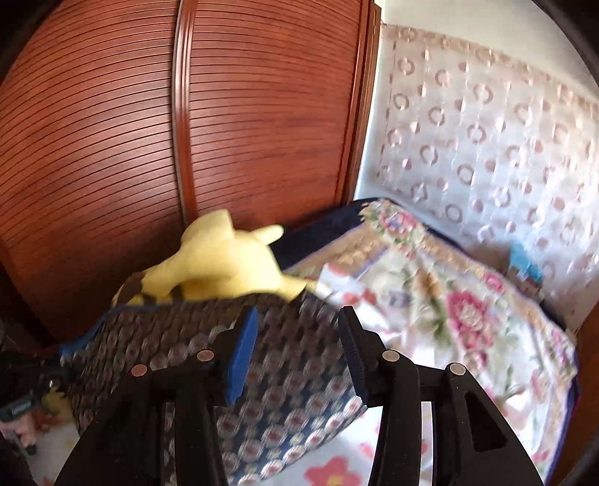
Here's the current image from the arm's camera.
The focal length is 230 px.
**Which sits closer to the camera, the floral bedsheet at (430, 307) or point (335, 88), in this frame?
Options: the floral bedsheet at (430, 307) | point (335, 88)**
the floral bedsheet at (430, 307)

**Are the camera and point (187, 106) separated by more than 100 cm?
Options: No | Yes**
No

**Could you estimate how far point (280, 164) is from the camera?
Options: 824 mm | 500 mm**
824 mm

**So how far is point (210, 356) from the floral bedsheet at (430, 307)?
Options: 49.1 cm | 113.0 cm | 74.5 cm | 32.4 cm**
74.5 cm

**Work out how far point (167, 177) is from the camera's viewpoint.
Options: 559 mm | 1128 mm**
559 mm

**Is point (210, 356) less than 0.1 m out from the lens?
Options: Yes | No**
Yes

